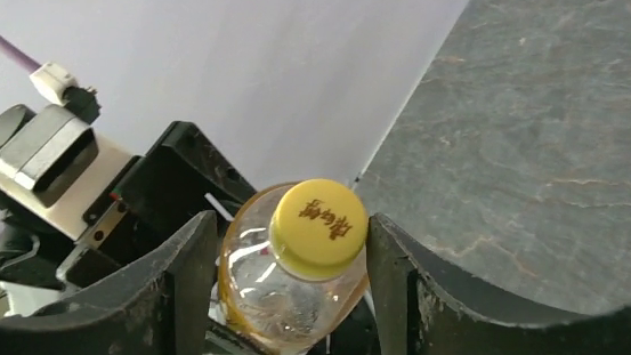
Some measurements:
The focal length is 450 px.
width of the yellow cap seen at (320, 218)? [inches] ~1.2 inches
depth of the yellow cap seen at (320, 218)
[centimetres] ~13.9 centimetres
